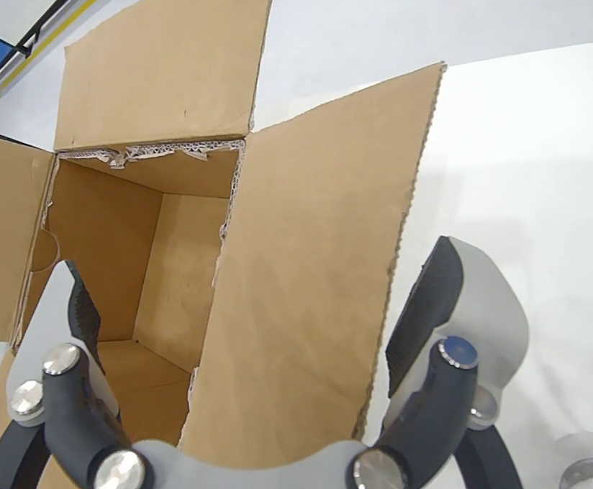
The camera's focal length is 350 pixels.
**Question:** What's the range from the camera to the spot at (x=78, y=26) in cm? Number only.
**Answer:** 227.1

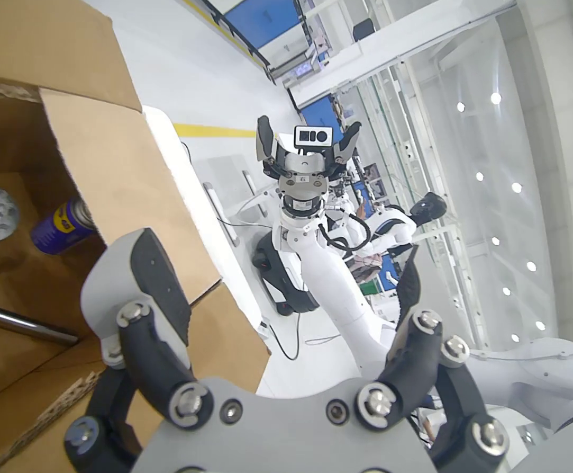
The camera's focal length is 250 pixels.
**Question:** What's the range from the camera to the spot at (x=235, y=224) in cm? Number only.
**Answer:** 187.2

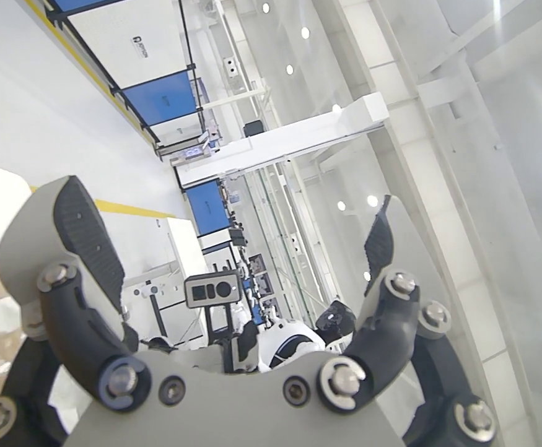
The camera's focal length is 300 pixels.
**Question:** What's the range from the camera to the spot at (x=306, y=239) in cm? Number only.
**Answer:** 971.6

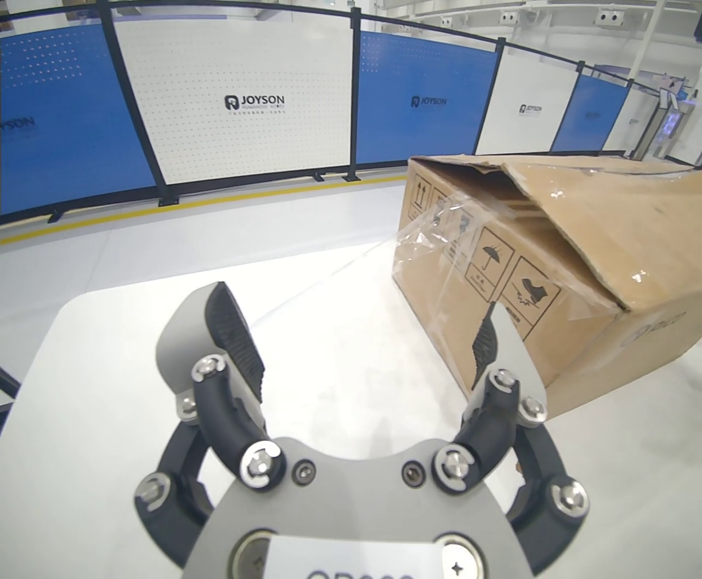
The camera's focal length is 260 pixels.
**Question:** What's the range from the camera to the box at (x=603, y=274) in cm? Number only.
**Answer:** 12.5

